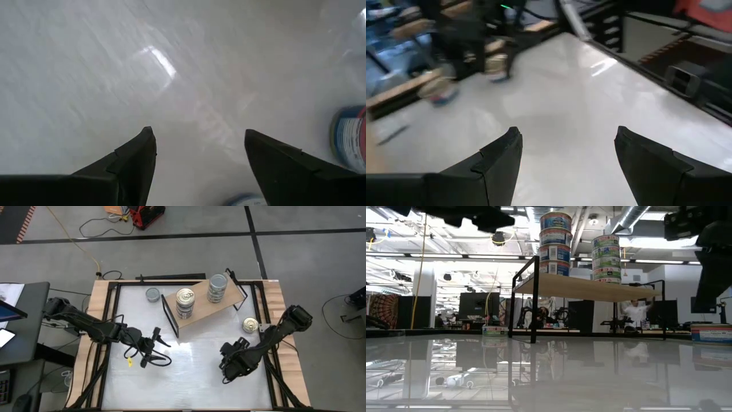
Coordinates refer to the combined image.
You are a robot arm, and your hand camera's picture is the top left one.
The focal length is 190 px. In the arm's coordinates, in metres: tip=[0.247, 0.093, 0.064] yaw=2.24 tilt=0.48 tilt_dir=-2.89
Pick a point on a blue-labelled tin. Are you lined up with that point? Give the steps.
Blue-labelled tin: at (349, 142)
Spot straight below the gripper: (182, 128)
Gap right in the image ≈ 0.175 m
Gap up in the image ≈ -0.016 m
Image right, in the arm's axes = (cos(yaw), sin(yaw)) = (cos(2.24), sin(2.24)) = (-0.620, 0.784)
Image up, in the arm's axes = (-sin(yaw), cos(yaw)) = (-0.784, -0.620)
Move = gap right × image right + gap up × image up = 0.175 × (-0.620, 0.784) + (-0.016) × (-0.784, -0.620) = (-0.096, 0.147) m
Target = tip + move = (0.247, 0.093) + (-0.096, 0.147) = (0.151, 0.240) m
Length of the move = √((-0.096)² + 0.147²) = 0.176 m
Lined up (within 0.02 m)? 0.176 ≥ 0.02, so no
